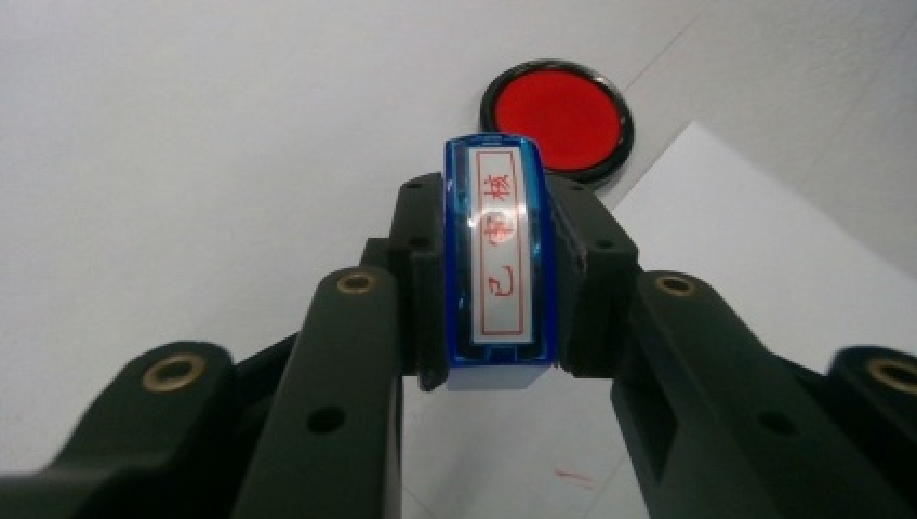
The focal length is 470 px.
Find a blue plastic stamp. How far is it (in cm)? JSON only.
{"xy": [500, 318], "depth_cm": 9.9}
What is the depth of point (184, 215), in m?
0.189
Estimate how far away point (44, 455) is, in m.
0.151
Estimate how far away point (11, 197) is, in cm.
18.7
